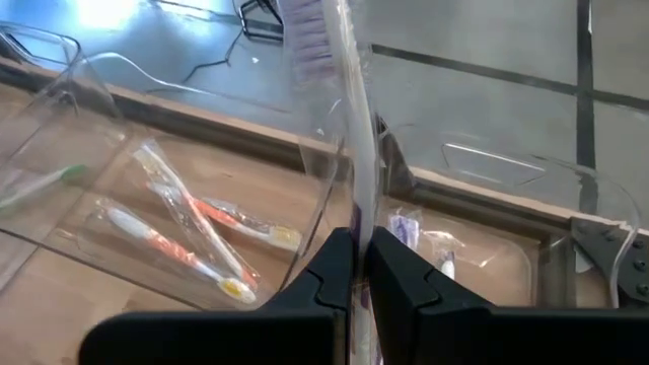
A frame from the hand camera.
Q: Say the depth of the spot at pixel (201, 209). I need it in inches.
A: 12.2 in
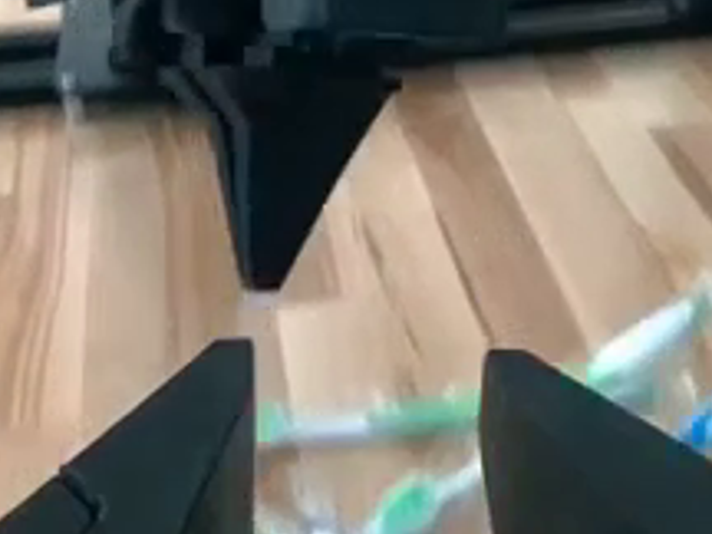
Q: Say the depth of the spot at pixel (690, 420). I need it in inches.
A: 17.2 in
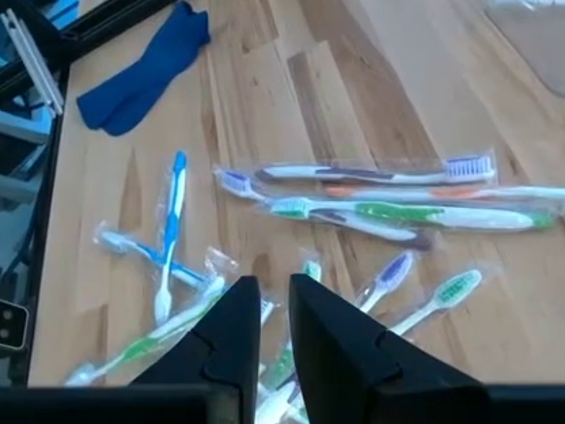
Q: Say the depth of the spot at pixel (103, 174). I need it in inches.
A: 19.1 in
